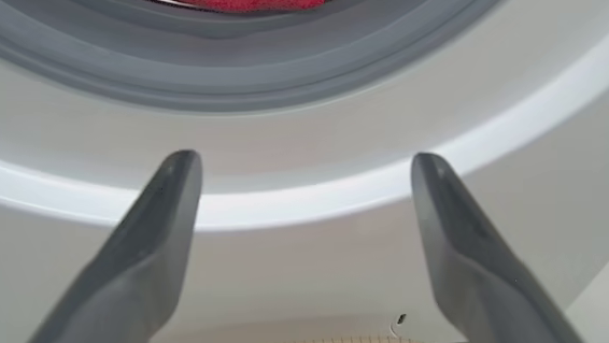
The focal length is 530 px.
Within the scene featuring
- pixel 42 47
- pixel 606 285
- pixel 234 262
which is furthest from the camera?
pixel 606 285

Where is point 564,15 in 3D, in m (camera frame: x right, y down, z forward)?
(0.122, -0.072, 0.237)

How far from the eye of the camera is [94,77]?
244 mm

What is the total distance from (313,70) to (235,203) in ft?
0.321

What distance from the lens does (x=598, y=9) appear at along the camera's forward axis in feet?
0.769

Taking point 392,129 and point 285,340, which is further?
point 285,340

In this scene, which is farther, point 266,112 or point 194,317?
point 194,317

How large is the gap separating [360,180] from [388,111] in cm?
4.6

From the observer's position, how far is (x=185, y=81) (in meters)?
0.249

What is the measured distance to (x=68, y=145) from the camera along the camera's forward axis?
0.898 ft

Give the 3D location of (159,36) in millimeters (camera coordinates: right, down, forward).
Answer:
(-70, -64, 248)

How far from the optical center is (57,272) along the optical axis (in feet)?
1.074

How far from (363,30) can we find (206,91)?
0.081 meters

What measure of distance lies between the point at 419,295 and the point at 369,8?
0.229 meters

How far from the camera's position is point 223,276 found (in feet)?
1.138

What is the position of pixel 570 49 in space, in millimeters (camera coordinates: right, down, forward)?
(130, -59, 250)

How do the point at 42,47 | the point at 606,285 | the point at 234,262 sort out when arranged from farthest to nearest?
1. the point at 606,285
2. the point at 234,262
3. the point at 42,47

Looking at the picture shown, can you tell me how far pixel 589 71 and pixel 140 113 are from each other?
0.730ft

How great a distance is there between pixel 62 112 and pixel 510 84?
0.223m

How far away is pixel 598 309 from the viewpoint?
54.2 centimetres

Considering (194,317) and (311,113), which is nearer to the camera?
(311,113)

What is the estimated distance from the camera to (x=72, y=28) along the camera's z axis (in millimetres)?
231

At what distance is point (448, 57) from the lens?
0.253m
